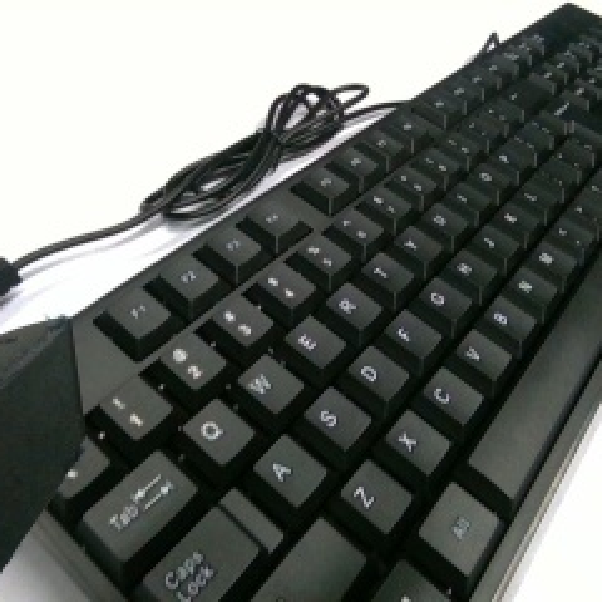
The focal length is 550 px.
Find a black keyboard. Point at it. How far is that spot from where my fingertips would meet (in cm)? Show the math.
Where the fingertips would meet: at (342, 337), depth ≈ 11.4 cm
Black keyboard: at (344, 369), depth ≈ 15.6 cm
Ahead = object depth − fingertip depth = 15.6 − 11.4 = 4.2 cm
Right of the fingertips ≈ 0.4 cm
Down from the fingertips ≈ 1.2 cm
Distance = √(ahead² + right² + down²) = √(4.2² + 0.4² + 1.2²) = 4.4 cm
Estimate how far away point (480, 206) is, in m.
0.206
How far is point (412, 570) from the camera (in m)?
0.122
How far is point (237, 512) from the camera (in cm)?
12.4
